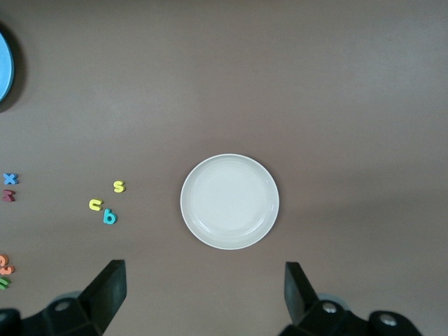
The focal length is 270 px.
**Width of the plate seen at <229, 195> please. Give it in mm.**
Maybe 199mm.

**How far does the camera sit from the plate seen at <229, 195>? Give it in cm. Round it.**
Around 56cm.

